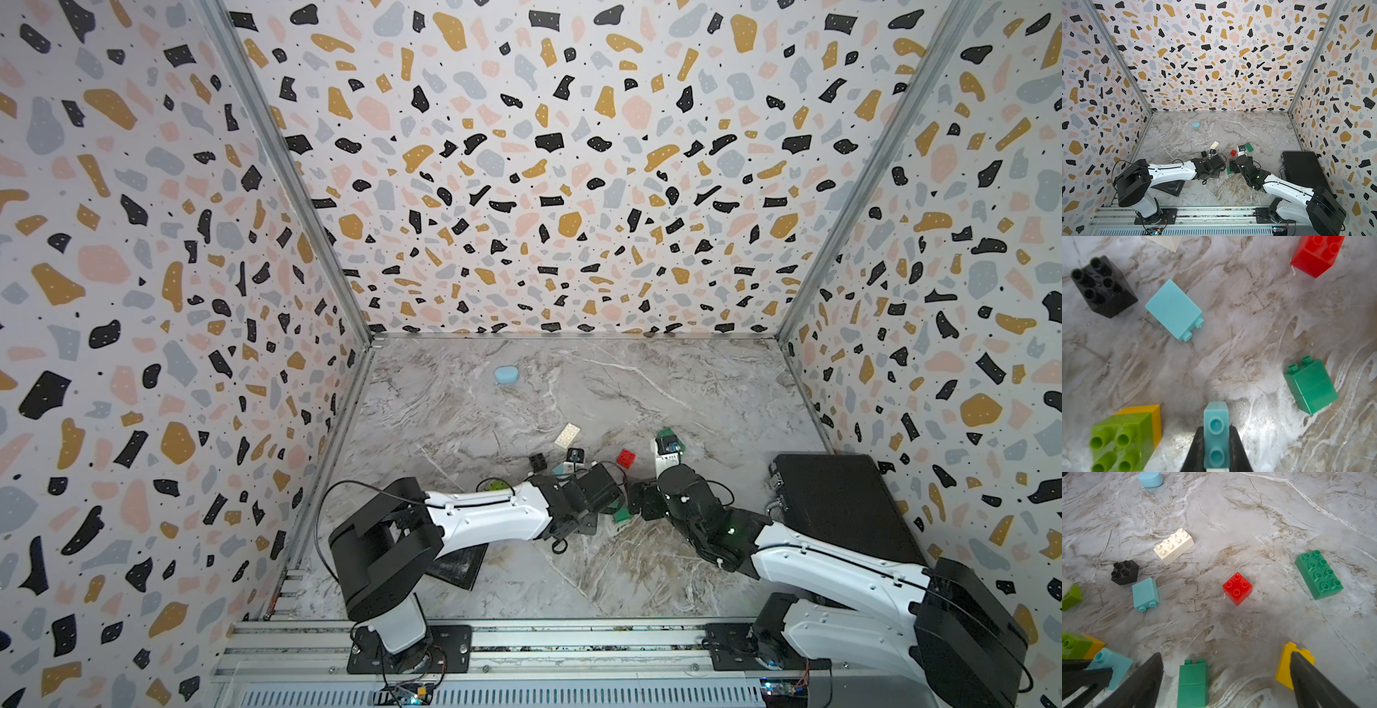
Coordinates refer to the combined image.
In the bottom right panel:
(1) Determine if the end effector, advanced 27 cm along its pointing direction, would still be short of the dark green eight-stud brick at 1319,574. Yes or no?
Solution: No
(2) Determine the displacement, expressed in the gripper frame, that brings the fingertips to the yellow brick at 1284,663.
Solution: 6.3 cm to the right, then 6.5 cm down, then 4.3 cm forward
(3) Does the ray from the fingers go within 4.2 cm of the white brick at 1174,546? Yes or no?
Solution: No
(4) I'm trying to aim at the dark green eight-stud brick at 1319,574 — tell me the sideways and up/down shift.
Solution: 12.5 cm to the right, then 0.2 cm up
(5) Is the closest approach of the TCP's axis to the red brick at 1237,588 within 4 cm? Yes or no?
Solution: Yes
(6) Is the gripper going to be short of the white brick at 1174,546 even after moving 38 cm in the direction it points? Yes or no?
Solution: No
